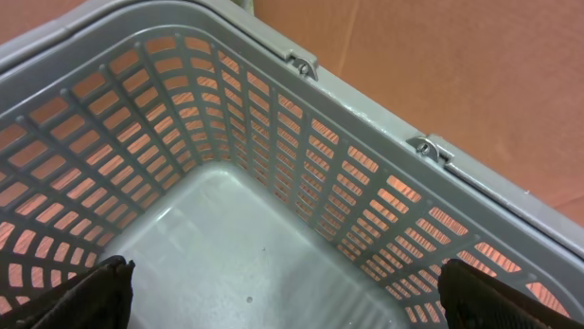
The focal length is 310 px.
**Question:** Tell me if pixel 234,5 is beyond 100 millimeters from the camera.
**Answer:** yes

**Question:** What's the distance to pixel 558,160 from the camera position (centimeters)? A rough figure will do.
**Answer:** 36

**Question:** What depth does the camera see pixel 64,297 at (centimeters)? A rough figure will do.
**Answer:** 7

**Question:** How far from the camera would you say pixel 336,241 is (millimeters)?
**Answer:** 394

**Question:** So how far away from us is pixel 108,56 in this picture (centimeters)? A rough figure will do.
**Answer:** 25

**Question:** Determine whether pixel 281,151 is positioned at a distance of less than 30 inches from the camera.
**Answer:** yes

